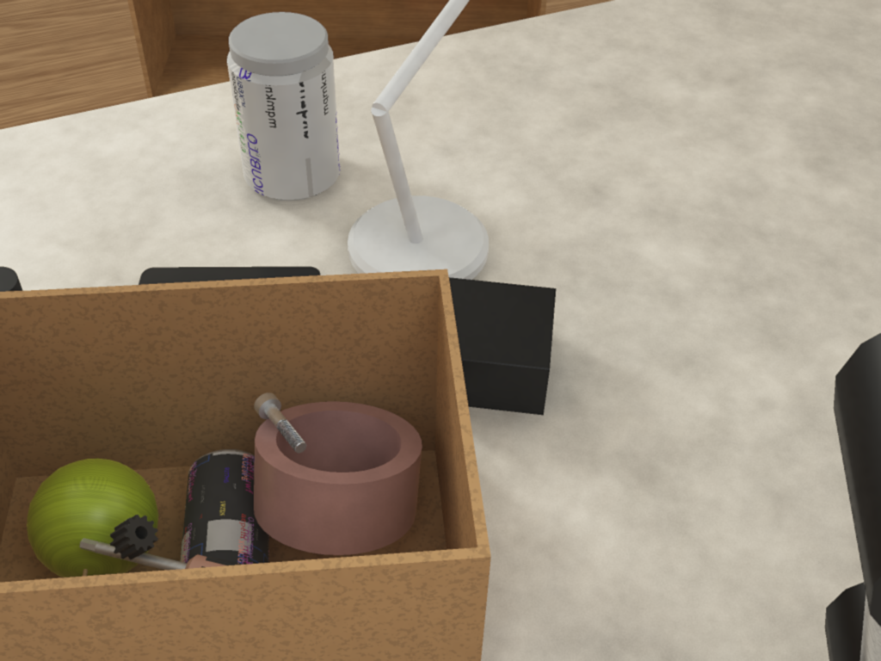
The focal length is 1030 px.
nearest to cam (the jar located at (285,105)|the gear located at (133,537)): The gear.
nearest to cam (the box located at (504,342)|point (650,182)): The box located at (504,342).
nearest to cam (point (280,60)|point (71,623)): Point (71,623).
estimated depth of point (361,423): 664 mm.
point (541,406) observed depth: 754 mm.
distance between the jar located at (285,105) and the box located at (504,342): 286 mm.
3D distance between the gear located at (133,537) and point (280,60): 422 mm.
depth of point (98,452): 699 mm.
